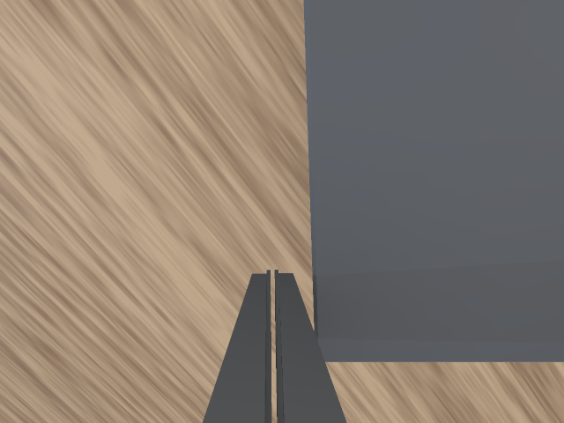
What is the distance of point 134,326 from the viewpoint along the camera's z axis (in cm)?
15.7

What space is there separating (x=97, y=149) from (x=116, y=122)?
10mm

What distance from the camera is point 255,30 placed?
0.119 metres

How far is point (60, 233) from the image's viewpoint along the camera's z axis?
0.145 m

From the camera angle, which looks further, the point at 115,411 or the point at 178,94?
the point at 115,411

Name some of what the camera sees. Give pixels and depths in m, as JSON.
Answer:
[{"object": "box", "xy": [436, 179], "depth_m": 0.085}]

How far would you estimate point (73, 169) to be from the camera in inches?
5.38

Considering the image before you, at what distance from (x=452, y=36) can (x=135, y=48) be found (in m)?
0.082

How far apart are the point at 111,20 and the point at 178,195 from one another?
0.049 metres

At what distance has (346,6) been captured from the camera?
0.245 ft

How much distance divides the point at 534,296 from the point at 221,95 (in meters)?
0.088

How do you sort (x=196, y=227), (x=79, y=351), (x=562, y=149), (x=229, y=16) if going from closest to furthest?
(x=562, y=149) < (x=229, y=16) < (x=196, y=227) < (x=79, y=351)

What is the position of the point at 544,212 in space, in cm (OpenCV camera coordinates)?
(4.8, 0.0, 8.6)

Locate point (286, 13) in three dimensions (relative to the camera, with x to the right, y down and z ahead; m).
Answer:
(0.001, -0.049, 0.117)

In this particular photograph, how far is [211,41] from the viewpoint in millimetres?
121

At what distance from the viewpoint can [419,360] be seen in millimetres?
100

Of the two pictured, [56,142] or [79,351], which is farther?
[79,351]

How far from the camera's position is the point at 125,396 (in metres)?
0.169
